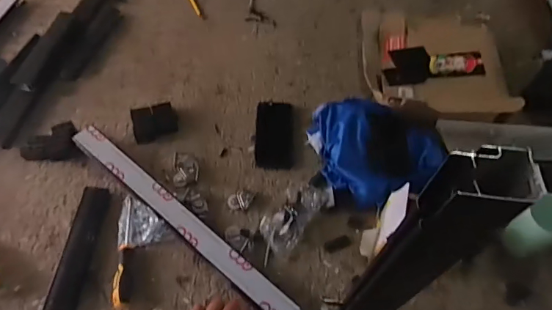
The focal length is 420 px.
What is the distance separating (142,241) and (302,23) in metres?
0.67

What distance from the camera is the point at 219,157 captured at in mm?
854

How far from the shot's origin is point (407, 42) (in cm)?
103.4

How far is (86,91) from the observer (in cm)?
94.2

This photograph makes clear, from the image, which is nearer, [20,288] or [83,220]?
[20,288]

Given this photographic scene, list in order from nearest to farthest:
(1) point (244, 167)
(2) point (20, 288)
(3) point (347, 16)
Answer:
(2) point (20, 288) < (1) point (244, 167) < (3) point (347, 16)

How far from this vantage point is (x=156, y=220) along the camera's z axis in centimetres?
74.7

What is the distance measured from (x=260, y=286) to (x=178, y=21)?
2.340 ft

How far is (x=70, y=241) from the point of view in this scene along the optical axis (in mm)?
724

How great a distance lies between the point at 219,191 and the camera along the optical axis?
0.81 meters

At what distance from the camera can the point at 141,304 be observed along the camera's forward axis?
0.68 meters

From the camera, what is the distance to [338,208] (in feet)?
2.58

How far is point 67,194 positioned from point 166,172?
0.623 ft

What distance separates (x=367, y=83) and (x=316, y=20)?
24.6 cm

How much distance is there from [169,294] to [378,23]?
0.80 metres

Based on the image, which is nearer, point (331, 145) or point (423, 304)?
point (423, 304)

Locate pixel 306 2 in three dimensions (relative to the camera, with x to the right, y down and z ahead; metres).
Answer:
(0.080, -0.400, 1.121)

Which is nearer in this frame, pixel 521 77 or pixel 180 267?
pixel 180 267

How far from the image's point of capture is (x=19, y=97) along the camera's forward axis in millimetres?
888

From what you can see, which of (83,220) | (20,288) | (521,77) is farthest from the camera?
(521,77)

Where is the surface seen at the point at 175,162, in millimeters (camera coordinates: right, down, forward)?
(-202, 15, 828)

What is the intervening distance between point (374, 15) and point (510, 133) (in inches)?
17.04

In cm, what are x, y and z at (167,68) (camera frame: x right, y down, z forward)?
(-25.7, -20.4, 99.1)
